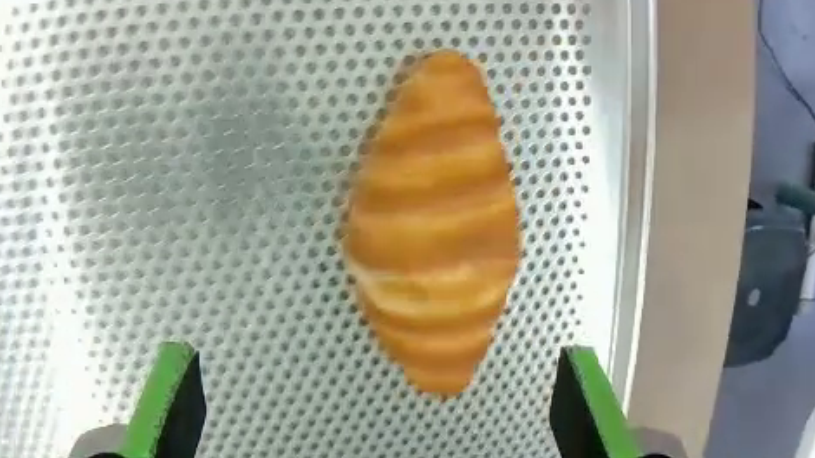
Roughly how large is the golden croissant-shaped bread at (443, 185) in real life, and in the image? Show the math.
Actual size ≈ 13.0 cm
Edge pixels: (404, 372), (469, 62)
Size in the image = √((469 - 404)² + (372 - 62)²) = 317 px
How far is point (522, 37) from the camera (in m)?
0.266
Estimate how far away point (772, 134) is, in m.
1.410
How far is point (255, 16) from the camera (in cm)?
24.0
